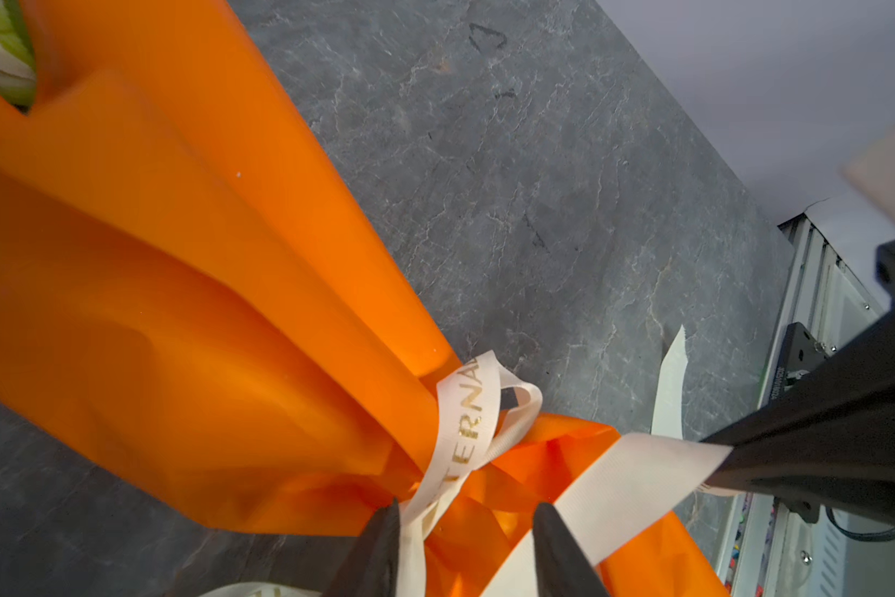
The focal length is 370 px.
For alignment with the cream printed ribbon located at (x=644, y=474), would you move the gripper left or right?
Right
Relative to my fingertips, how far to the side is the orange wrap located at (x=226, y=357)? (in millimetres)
Left: 65 mm
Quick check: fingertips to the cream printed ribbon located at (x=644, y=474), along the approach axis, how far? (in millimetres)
30 mm
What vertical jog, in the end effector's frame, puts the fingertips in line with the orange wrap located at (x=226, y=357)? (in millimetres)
Up: 32 mm
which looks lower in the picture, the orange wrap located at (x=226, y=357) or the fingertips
The fingertips
